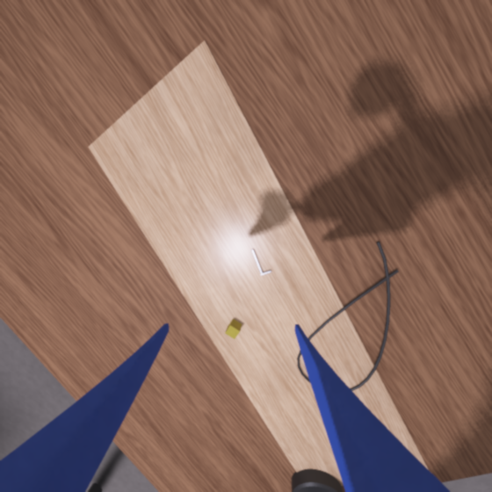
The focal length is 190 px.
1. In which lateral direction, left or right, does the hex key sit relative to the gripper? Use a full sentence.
The side of the gripper that the hex key is on is the right.
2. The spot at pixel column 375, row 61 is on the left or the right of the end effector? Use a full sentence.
In the photo, the spot at pixel column 375, row 61 is found to the right of the gripper.
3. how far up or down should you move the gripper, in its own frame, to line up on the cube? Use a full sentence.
Relative to where the jaws point in the wrist view, the cube is 9.9 cm down.
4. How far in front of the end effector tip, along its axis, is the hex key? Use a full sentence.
Projected onto the approach axis, the distance from the fingertips to the hex key comes to 13.6 cm.
